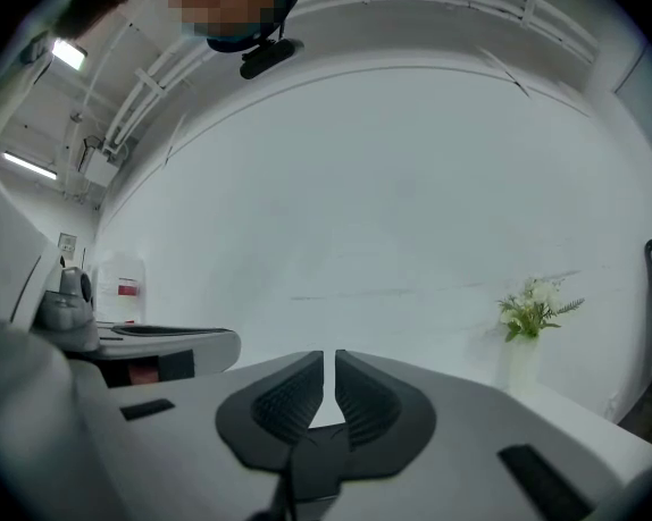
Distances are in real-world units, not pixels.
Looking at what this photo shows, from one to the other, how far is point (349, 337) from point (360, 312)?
71 mm

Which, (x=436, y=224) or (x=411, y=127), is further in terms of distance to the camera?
(x=411, y=127)

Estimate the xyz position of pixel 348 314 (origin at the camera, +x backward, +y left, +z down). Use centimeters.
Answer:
(-41.8, -5.6, 13.8)

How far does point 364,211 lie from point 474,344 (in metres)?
0.46

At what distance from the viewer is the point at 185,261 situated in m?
0.63

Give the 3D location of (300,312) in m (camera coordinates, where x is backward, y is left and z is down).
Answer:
(-0.452, 0.070, 0.143)

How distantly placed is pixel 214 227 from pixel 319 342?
0.59 meters

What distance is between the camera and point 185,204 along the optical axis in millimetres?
715

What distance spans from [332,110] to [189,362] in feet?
2.81

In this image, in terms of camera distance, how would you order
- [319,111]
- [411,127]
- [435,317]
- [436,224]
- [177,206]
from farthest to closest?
[177,206]
[319,111]
[411,127]
[436,224]
[435,317]

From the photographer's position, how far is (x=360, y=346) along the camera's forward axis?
394 mm

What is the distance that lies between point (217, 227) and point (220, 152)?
0.46 m

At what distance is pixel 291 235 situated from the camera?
0.51 metres

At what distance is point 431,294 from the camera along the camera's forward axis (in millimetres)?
375

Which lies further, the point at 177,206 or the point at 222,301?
the point at 177,206

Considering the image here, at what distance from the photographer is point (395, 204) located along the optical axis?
443mm

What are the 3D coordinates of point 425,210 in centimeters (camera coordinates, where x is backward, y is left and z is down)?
(-41.8, -26.7, -13.7)

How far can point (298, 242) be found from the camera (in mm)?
495

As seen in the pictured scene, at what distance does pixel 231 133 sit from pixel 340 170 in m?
0.73

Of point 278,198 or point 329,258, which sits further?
point 278,198

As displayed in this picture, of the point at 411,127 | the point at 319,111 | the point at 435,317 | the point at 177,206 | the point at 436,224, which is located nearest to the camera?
the point at 435,317

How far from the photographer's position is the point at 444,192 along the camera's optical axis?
0.41 m

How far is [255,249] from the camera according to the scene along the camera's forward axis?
20.97 inches
